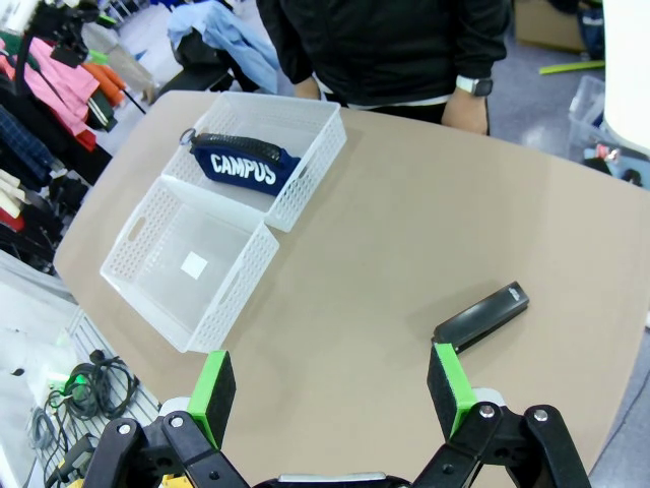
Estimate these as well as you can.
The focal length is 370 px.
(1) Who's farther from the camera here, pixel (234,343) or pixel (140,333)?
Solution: Pixel (140,333).
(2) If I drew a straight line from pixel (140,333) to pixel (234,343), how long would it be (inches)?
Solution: 8.4 in.
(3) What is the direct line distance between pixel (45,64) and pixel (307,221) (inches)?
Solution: 66.1 in.
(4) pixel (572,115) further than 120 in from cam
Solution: No.
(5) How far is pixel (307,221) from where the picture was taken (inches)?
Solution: 21.8 in.
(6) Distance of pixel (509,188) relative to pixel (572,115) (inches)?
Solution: 51.9 in.
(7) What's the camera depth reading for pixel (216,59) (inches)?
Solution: 77.8 in.
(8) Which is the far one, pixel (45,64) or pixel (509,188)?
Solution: Pixel (45,64).
